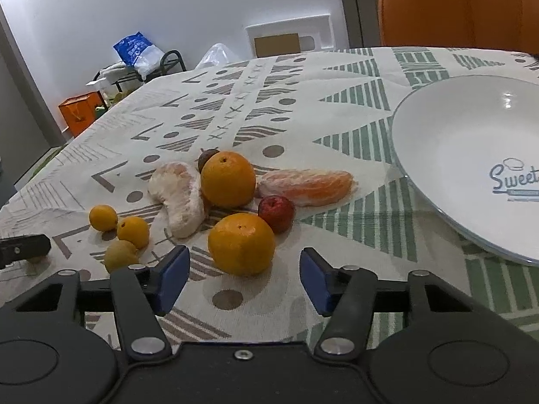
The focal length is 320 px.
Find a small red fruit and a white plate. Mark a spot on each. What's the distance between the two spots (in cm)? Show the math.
Small red fruit: at (276, 213), depth ≈ 20.5 cm
White plate: at (450, 132), depth ≈ 22.2 cm
Gap across the image ≈ 15.9 cm
Depth gap = 22.2 - 20.5 = 1.7 cm
Total distance = √(gap across the image² + depth gap²) = √(15.9² + 1.7²) = 16.0 cm
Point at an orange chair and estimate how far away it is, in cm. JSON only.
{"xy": [467, 1], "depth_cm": 51.0}
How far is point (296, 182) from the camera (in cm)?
21.7
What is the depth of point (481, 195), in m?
0.175
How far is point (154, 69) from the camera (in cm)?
181.8
